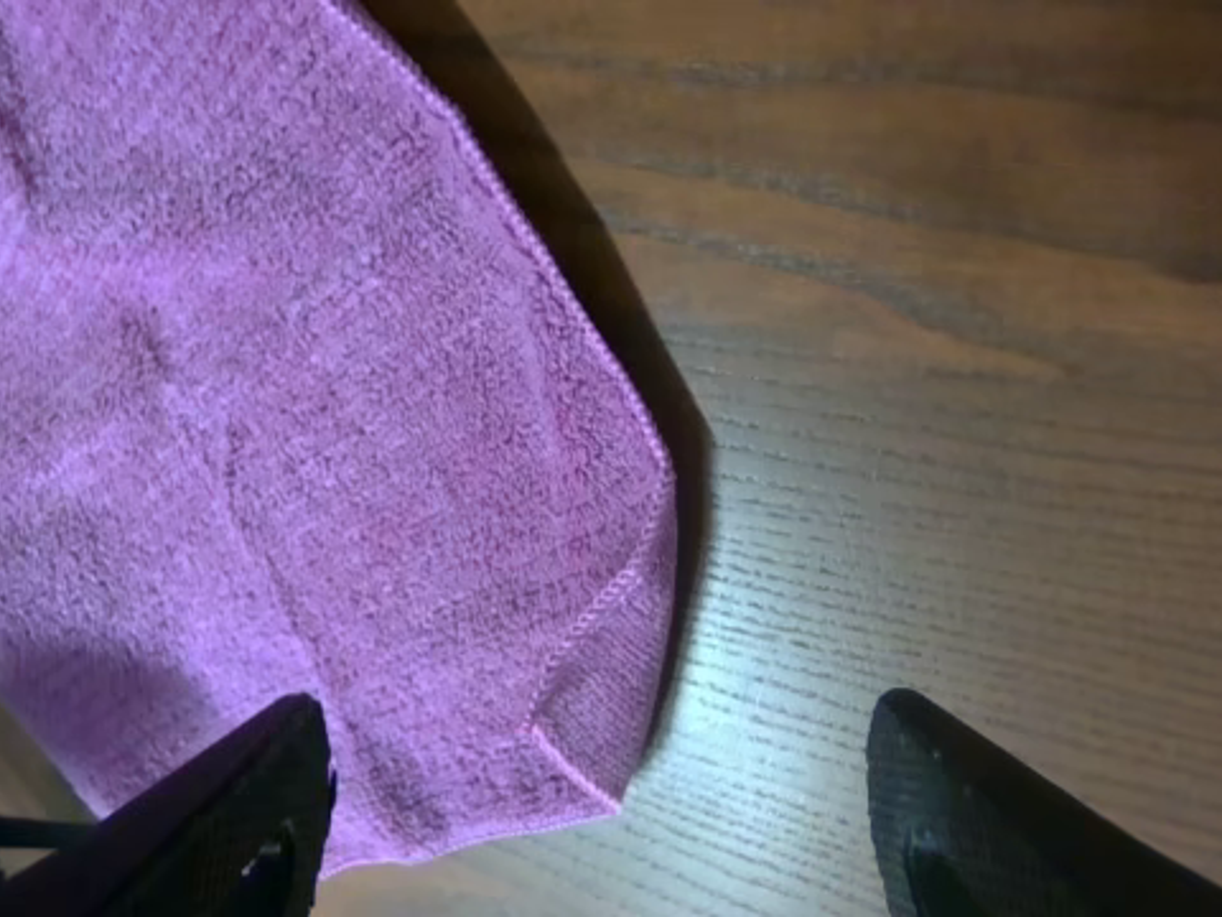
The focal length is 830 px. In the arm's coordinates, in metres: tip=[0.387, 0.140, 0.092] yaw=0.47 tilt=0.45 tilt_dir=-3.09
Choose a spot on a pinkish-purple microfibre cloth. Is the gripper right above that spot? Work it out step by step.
Pinkish-purple microfibre cloth: pixel (316, 485)
Spot straight below the gripper: (775, 506)
Gap right in the picture ≈ -0.132 m
Gap up in the picture ≈ -0.011 m (as if seen from straight overhead; perspective puts the point's pixel above the landing spot)
Picture right, in the arm's axes = (cos(yaw), sin(yaw)) = (cos(0.47), sin(0.47)) = (0.892, 0.453)
Picture up, in the arm's axes = (-sin(yaw), cos(yaw)) = (-0.453, 0.892)
Move = gap right × picture right + gap up × picture up = -0.132 × (0.892, 0.453) + (-0.011) × (-0.453, 0.892) = (-0.113, -0.070) m
New position = tip + move = (0.387, 0.140) + (-0.113, -0.070) = (0.274, 0.070) m
Length of the move = √((-0.113)² + (-0.070)²) = 0.133 m
Lined up (within 0.02 m)? 0.133 ≥ 0.02, so no
